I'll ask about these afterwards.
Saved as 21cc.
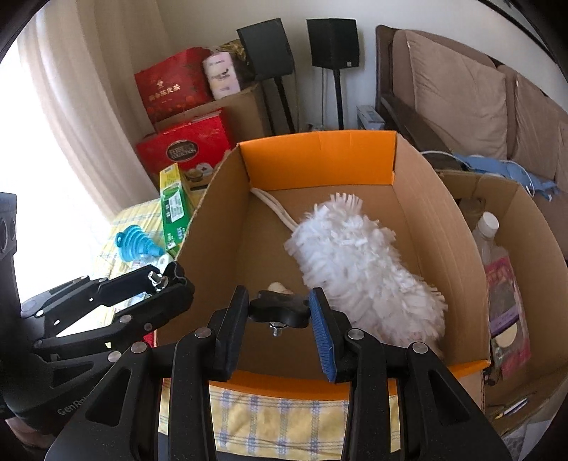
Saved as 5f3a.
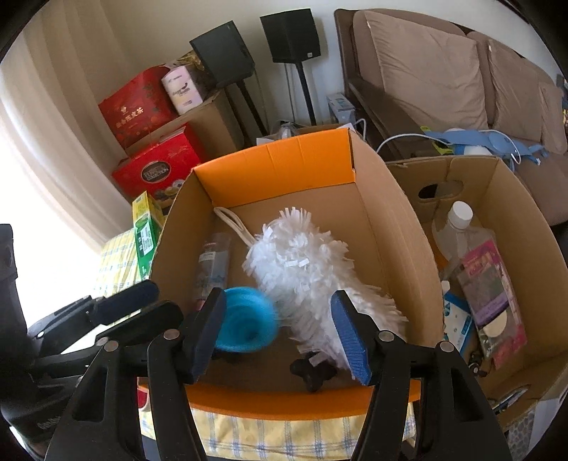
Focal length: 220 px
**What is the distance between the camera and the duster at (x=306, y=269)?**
Approximately 19.1 centimeters

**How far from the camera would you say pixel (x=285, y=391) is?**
Approximately 18.1 centimeters

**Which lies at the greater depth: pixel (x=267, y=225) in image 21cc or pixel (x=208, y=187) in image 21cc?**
Pixel (x=267, y=225) in image 21cc

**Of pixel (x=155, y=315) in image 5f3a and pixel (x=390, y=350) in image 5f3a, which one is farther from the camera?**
Pixel (x=155, y=315) in image 5f3a

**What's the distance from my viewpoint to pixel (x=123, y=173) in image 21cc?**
Approximately 51.2 centimeters

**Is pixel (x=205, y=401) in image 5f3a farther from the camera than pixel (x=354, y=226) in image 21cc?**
No

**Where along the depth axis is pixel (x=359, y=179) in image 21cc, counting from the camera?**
Approximately 32.0 centimeters

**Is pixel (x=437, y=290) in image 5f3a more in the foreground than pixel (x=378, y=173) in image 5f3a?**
Yes

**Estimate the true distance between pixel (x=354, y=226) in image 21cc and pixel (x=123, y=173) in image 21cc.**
Approximately 64.1 centimeters

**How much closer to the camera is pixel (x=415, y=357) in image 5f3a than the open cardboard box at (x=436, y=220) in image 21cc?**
13.1 centimeters

